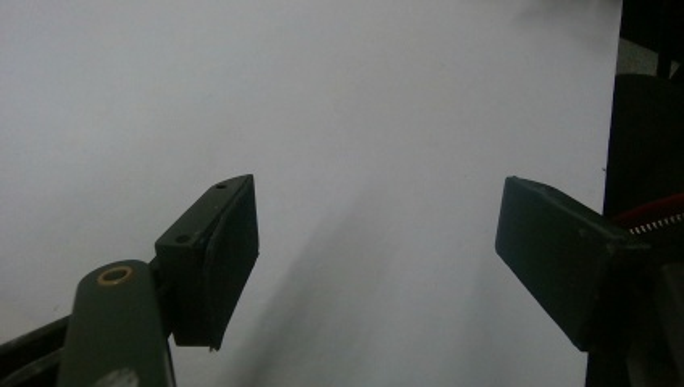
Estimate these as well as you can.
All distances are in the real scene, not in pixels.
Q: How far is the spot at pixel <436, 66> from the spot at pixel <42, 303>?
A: Approximately 220 millimetres
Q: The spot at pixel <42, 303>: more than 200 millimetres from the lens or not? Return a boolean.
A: False
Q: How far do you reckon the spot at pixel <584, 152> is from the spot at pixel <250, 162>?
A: Approximately 180 millimetres
